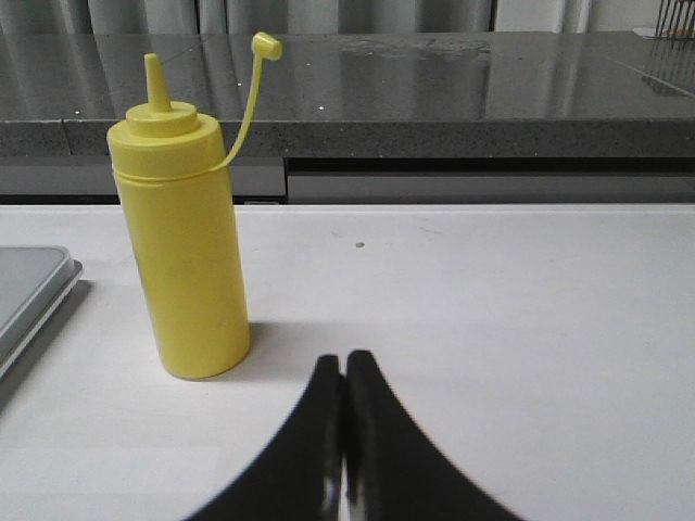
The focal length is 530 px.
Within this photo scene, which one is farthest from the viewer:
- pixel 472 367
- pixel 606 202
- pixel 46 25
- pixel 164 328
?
pixel 46 25

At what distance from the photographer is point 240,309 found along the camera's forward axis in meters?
0.357

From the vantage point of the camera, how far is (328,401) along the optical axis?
0.090m

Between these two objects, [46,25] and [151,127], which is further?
[46,25]

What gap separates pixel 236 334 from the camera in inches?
14.02

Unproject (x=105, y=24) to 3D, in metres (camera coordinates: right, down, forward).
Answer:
(-0.488, -0.458, 1.104)

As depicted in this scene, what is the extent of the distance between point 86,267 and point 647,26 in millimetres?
1089

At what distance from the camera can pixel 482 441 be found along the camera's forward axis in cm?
31.1

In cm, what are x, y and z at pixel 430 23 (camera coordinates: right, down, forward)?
(17.6, -45.8, 109.4)

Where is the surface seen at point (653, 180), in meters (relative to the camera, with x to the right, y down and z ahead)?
(0.332, -0.073, 0.581)

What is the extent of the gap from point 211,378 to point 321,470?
304 mm

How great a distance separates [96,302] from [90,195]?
0.720ft

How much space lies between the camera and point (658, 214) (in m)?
0.562

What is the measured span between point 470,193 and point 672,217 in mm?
203

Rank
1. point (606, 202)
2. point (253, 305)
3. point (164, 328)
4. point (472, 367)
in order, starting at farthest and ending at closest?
point (606, 202) > point (253, 305) > point (472, 367) > point (164, 328)

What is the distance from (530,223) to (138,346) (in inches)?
15.25

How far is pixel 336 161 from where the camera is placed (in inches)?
23.46

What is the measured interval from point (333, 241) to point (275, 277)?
81 millimetres

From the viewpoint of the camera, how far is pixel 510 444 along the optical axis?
30.8 centimetres

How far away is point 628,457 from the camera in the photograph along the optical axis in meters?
0.299

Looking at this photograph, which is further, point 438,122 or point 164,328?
point 438,122

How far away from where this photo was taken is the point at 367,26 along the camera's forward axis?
113.7cm
